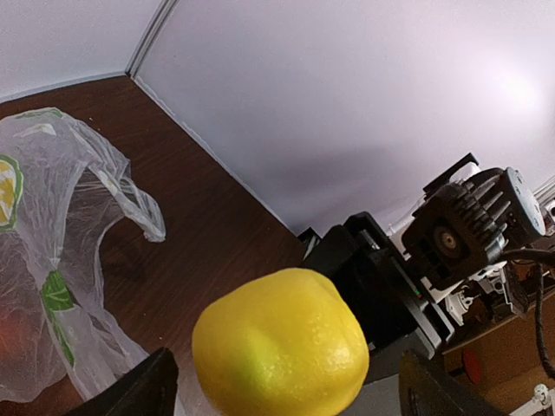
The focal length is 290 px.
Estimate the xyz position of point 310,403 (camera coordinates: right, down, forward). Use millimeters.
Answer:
(7, 53, 71)

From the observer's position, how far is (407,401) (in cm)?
8.1

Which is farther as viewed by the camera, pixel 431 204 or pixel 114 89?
pixel 114 89

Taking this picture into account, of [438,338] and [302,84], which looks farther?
[302,84]

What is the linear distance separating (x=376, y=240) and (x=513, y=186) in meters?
0.103

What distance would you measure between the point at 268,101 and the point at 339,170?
9.44 inches

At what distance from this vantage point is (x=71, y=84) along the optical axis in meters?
0.520

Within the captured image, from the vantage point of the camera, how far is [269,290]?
0.290ft

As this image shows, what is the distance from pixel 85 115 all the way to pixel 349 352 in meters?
0.666

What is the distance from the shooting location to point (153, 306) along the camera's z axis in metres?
0.396

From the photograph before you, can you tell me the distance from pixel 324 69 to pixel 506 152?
47.0 centimetres

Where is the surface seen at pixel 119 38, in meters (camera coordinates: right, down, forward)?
(-0.426, -0.458, 0.572)

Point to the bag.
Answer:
(53,261)

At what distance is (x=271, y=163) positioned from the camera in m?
0.736

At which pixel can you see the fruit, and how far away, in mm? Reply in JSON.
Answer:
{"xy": [277, 346], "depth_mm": 74}

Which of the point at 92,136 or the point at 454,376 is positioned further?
the point at 454,376

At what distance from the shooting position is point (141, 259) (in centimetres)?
42.9

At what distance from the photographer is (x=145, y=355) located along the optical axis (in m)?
0.332

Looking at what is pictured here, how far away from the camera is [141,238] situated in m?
0.451
